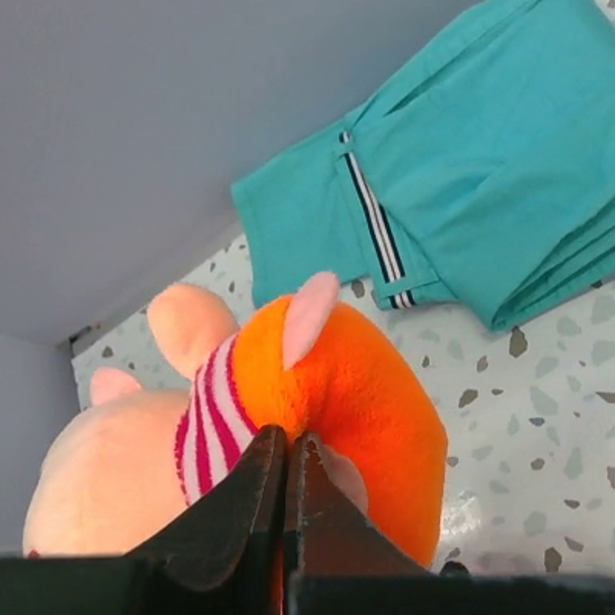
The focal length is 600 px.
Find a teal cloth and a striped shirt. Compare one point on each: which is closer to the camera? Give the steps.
Teal cloth: at (523, 160), depth ≈ 44.9 cm
Striped shirt: at (217, 431), depth ≈ 16.1 cm
Depths: 16.1 < 44.9
Closer: striped shirt
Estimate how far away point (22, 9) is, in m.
0.414
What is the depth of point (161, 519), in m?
0.176
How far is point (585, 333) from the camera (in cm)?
44.9
